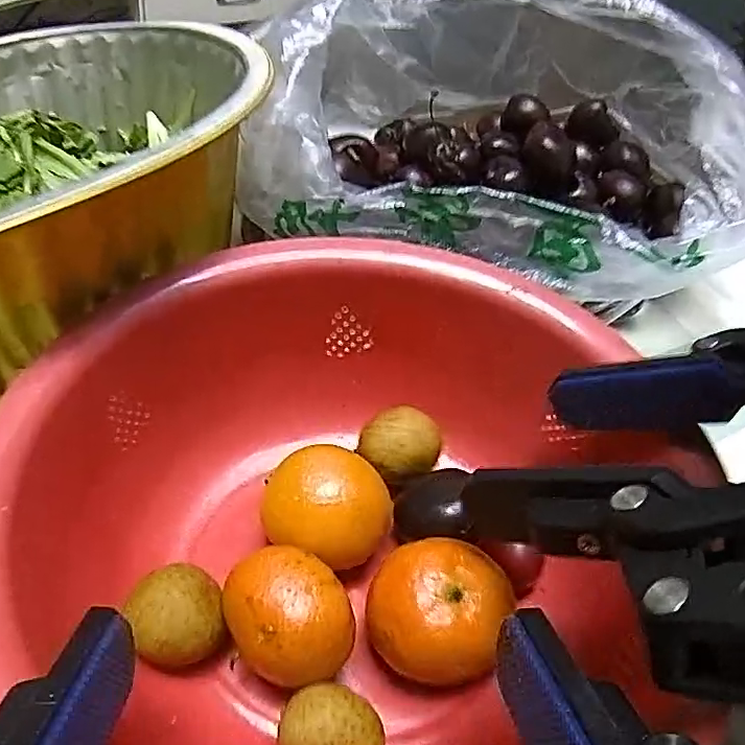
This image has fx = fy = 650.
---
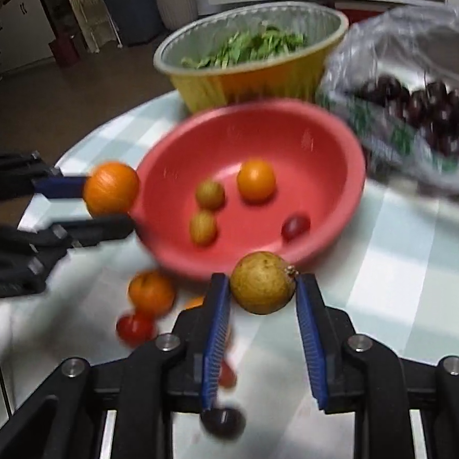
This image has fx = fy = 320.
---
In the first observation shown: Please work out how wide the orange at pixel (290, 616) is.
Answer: 3.0 centimeters
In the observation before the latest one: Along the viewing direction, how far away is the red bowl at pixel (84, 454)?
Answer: 17.0 centimeters
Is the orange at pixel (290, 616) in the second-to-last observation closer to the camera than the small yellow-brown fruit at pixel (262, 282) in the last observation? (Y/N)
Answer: N
